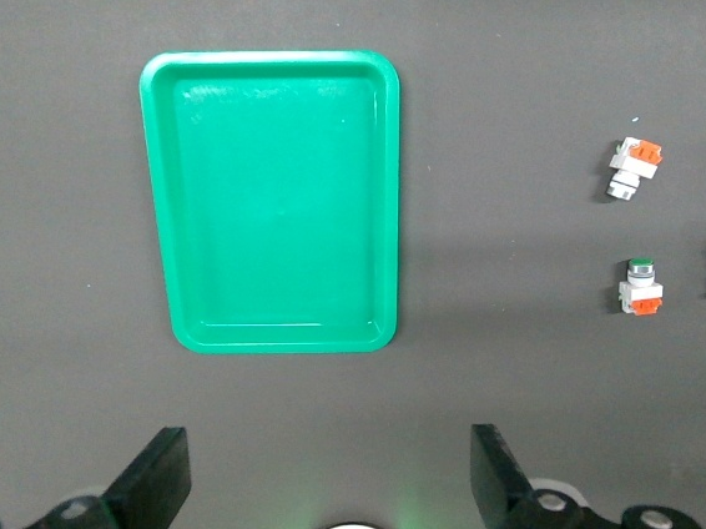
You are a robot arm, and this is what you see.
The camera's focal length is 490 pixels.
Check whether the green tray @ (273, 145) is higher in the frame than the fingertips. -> yes
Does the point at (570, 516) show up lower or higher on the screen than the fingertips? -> lower
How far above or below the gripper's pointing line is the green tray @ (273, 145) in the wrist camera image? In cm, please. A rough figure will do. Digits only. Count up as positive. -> 17
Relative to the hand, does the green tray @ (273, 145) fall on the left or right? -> left
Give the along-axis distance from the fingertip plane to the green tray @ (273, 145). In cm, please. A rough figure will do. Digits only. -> 39
